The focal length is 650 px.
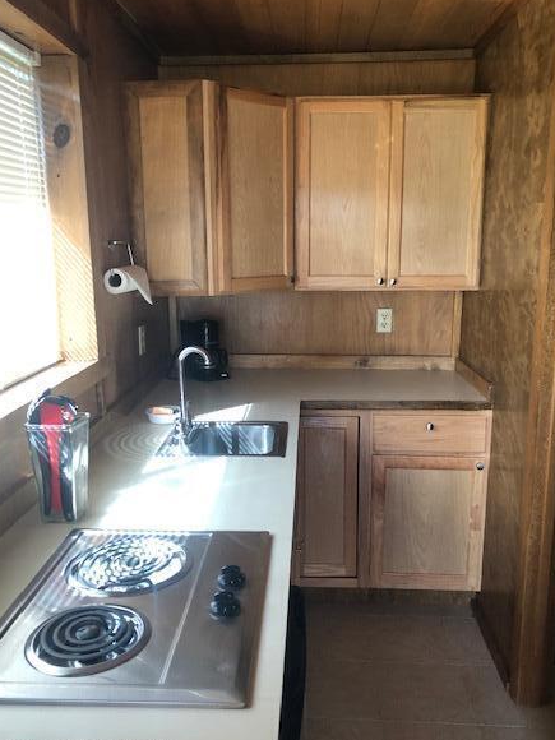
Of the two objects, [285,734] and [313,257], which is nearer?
[285,734]

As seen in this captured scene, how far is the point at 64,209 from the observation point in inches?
74.0

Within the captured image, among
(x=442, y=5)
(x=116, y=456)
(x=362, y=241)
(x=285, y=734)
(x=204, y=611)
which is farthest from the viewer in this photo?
(x=362, y=241)

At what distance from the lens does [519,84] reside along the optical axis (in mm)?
2144

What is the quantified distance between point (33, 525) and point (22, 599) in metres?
0.33

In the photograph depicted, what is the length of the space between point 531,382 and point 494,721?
108 centimetres

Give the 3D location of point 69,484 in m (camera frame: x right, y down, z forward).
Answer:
(-0.45, 0.25, 1.42)

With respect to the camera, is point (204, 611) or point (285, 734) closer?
point (204, 611)

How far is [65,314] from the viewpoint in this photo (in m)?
1.96

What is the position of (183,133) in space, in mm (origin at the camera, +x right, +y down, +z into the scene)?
(-338, -847, 2345)

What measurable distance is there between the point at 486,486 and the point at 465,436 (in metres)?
0.22

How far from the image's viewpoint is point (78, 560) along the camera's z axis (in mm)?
1258

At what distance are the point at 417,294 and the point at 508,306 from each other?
29.4 inches

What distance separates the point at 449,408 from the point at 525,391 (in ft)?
1.43

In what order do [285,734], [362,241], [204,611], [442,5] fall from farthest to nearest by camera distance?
1. [362,241]
2. [442,5]
3. [285,734]
4. [204,611]

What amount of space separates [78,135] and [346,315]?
1.50m

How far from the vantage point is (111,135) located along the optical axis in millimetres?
2216

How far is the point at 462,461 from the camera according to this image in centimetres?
251

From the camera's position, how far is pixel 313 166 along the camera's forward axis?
8.61 ft

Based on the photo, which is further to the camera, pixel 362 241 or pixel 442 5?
pixel 362 241

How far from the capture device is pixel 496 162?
7.88ft

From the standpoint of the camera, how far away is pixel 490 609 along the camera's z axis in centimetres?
242

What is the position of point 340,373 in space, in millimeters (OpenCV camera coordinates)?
(284, 15, 2954)
